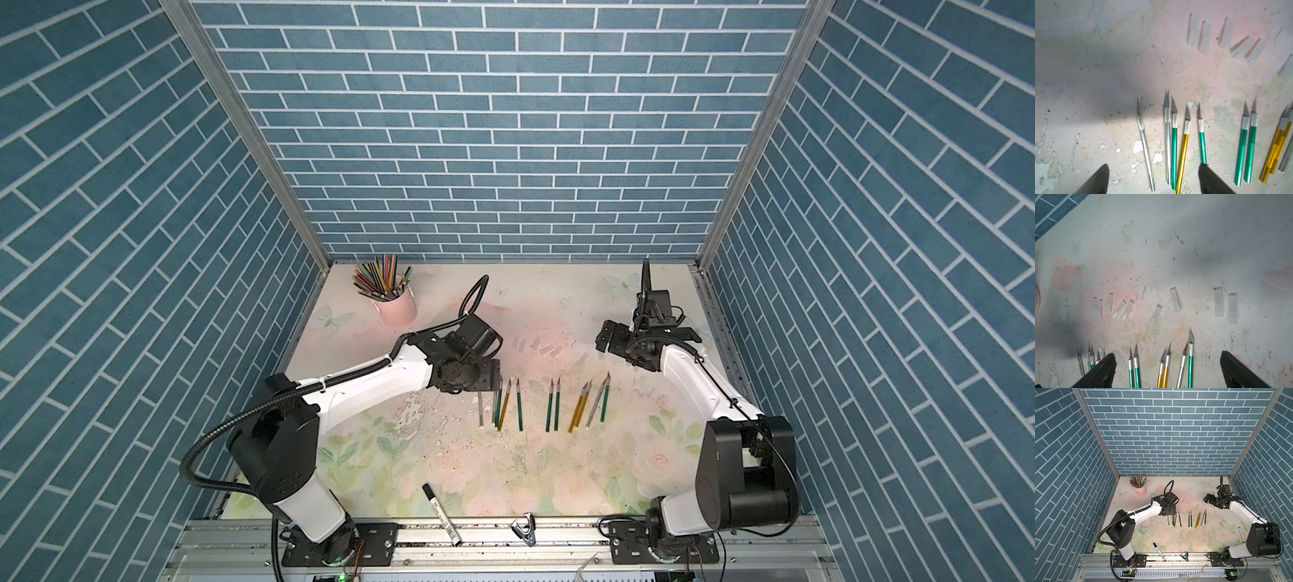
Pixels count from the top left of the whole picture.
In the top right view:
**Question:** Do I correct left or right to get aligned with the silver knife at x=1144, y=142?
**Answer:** left

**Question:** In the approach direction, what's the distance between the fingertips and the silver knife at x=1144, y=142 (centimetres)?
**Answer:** 5.9

